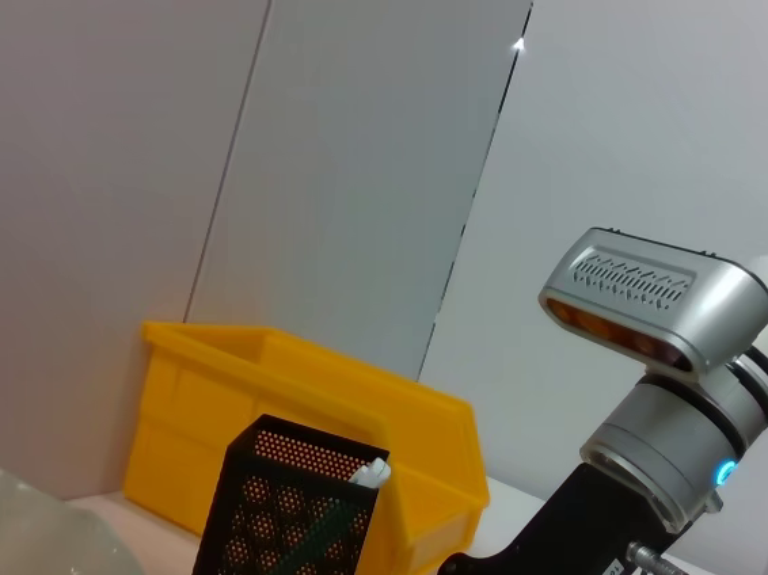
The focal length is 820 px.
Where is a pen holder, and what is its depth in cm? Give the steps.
Position in the image: (288, 516)
Edges: (204, 528), (355, 570)
Span in the image = sqrt((355 - 204)^2 + (570 - 528)^2) = 157 px
Physical span: about 7.0 cm
Depth = focal length * physical span / span in the image = 820 * 7.0 / 157 = 36.6 cm
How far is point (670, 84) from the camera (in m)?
0.84
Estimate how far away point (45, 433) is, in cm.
49.7
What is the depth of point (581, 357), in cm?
87.8
